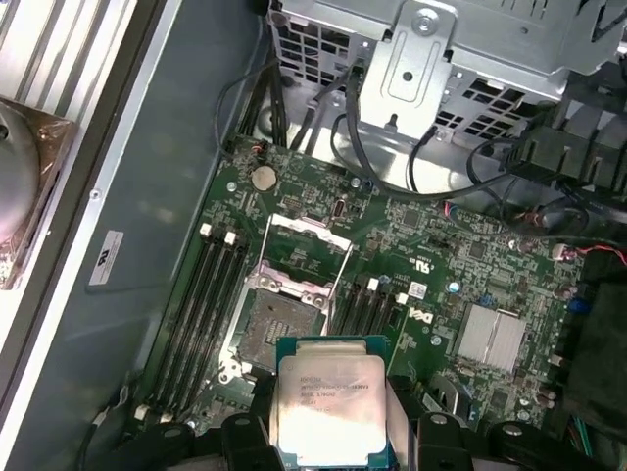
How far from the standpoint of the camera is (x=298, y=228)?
12.31 inches

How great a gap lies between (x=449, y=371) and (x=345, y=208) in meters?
0.152

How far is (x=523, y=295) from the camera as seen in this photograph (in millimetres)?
307

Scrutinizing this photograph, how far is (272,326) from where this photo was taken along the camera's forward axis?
307 millimetres

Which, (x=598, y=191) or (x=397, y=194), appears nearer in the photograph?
(x=598, y=191)

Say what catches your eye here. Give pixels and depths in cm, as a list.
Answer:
- cpu cover (306,254): 31.3 cm

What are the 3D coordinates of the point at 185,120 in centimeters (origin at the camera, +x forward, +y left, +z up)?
(23.6, 7.6, 7.3)

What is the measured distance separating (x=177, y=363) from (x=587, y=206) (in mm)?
308

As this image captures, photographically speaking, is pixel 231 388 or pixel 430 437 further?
pixel 231 388

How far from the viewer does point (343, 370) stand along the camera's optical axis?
0.511 feet

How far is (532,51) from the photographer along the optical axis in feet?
0.780

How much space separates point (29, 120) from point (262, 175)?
21.7 cm

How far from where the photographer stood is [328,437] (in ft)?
0.500

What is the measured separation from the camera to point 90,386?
0.238m

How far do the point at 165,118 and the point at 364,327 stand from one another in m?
0.203

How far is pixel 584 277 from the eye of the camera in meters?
0.303

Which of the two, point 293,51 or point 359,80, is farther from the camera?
point 293,51

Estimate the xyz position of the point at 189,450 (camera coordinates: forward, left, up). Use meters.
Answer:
(0.101, 0.032, -0.055)
